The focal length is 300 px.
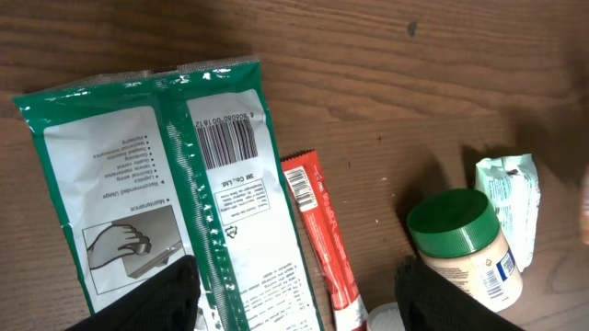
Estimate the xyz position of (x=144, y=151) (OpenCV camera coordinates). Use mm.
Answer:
(-91, -9, 177)

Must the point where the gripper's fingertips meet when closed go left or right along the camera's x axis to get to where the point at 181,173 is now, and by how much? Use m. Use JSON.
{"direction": "left", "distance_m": 0.070}

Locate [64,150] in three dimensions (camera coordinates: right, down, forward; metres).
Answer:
(-0.131, -0.009, 0.166)

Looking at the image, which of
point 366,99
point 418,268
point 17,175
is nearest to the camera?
point 418,268

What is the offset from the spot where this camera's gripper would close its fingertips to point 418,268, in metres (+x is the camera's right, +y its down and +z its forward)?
(0.034, -0.006, -0.014)

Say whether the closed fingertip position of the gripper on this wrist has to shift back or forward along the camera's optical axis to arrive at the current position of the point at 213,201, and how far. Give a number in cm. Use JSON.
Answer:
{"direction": "forward", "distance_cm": 9.5}

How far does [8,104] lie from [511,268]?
35.1 centimetres

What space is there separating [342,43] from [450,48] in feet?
0.413

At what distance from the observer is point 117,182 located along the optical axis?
172 millimetres

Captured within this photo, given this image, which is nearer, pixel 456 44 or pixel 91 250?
pixel 91 250

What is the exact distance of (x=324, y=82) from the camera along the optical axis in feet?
0.793

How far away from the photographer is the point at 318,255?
0.739 ft

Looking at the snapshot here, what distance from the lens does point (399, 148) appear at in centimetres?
27.0

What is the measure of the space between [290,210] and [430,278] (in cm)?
14.7

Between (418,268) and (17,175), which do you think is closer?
(418,268)

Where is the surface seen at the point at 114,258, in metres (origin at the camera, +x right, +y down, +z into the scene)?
(-0.104, 0.053, 0.169)

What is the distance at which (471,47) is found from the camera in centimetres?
30.8

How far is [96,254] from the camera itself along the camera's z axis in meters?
0.167

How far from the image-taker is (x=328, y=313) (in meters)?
0.236

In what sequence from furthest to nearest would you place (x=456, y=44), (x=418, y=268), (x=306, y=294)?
(x=456, y=44) > (x=306, y=294) > (x=418, y=268)

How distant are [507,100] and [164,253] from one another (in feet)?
1.214

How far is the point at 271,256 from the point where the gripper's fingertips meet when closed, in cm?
11.6

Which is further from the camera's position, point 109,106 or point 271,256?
point 271,256

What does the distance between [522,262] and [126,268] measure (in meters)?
0.357

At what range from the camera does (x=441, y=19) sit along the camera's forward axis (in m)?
0.292

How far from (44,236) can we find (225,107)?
13.0 cm

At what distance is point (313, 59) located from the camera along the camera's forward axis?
238 millimetres
